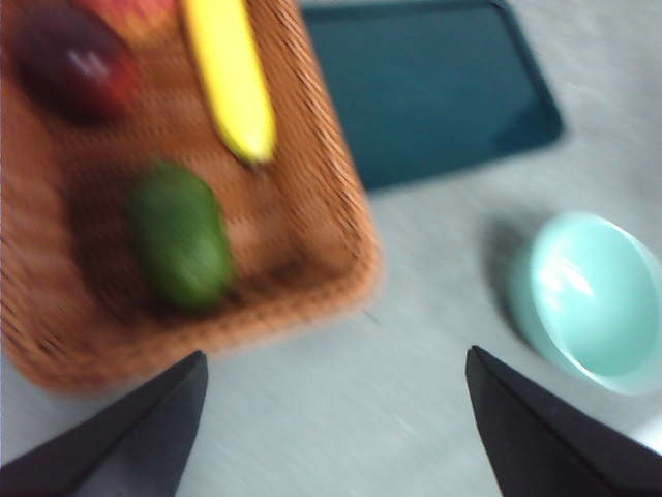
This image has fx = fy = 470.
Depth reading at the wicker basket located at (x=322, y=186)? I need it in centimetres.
30.5 cm
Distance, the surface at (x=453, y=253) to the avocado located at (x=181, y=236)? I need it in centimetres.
21.1 cm
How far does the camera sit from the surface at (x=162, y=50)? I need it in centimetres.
33.1 cm
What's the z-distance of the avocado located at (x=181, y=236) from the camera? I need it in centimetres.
25.3 cm
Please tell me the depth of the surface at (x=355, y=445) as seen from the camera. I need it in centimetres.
30.8 cm
